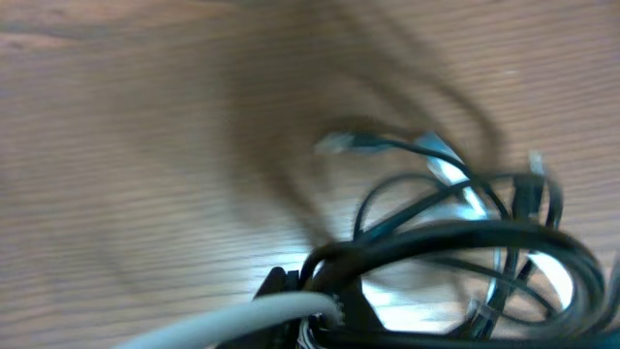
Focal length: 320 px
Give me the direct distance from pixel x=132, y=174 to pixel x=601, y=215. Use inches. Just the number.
9.6

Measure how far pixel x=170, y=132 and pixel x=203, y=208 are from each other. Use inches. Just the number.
1.6

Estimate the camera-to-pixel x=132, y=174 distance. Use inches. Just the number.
6.1

